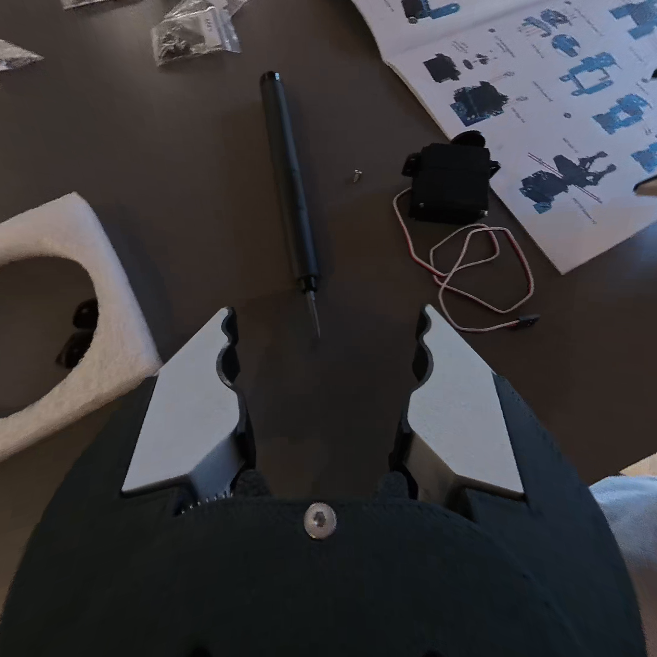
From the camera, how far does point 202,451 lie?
2.59 inches

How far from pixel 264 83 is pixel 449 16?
0.17 m

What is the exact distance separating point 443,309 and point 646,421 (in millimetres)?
123

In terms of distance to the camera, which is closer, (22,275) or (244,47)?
(22,275)

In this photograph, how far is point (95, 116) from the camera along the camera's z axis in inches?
7.46

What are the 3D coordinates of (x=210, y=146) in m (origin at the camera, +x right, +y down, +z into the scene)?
(-0.080, -0.123, 0.187)

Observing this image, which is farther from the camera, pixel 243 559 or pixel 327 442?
pixel 327 442

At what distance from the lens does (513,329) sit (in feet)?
0.53

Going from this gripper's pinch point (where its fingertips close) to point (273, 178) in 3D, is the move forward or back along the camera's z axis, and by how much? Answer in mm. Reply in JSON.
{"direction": "forward", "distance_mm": 29}

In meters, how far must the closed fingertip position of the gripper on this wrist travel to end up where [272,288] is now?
0.03

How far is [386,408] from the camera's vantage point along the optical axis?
0.15 m

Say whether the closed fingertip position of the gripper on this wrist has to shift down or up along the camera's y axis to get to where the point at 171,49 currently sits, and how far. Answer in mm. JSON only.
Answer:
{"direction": "up", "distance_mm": 195}

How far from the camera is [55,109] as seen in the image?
0.622ft

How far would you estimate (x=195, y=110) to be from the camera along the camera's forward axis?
0.638ft

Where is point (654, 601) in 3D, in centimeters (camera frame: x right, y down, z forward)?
(14.7, 12.3, 12.4)

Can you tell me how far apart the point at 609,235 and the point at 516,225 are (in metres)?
0.06

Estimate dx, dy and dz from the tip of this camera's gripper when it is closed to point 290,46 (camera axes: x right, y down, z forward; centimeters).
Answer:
(-2.9, -20.7, 6.3)

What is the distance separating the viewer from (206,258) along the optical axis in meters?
0.17

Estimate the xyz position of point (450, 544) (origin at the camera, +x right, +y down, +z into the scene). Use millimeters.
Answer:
(21, 37, 47)

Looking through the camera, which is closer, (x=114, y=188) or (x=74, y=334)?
(x=74, y=334)

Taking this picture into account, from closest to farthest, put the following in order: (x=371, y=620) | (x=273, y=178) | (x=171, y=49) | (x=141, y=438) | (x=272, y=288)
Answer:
(x=371, y=620)
(x=141, y=438)
(x=272, y=288)
(x=273, y=178)
(x=171, y=49)

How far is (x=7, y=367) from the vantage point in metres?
0.14

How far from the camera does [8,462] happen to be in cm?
13.1

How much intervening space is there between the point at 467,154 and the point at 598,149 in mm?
124

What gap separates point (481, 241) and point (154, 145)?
0.738 feet

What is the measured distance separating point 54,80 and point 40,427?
0.24 metres

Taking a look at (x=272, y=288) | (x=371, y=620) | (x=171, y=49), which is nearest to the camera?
(x=371, y=620)
